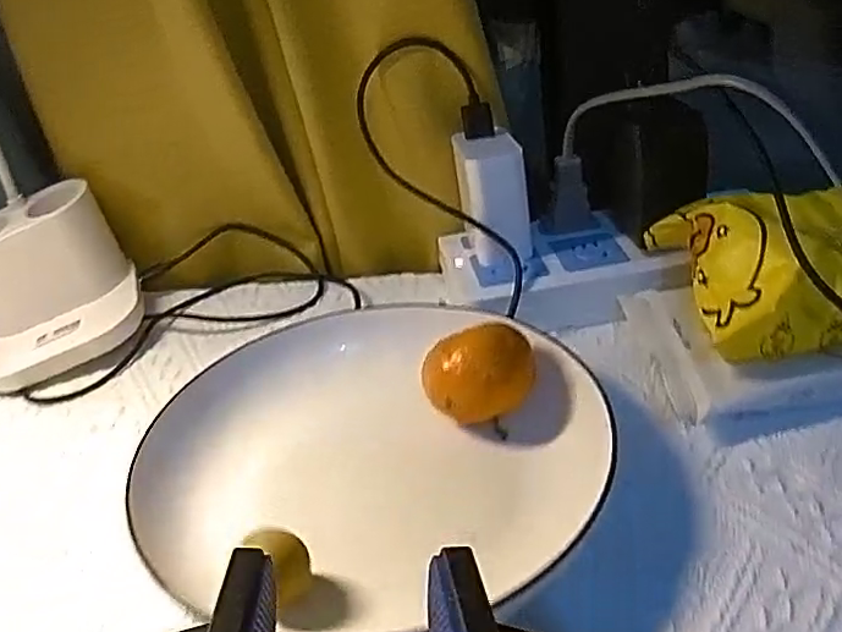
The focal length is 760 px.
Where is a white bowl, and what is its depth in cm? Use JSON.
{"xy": [315, 435], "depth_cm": 31.2}
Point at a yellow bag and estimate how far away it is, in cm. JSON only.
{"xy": [758, 303], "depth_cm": 26.1}
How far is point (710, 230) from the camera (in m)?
0.287
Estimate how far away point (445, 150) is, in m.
0.368
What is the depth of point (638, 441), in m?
0.281
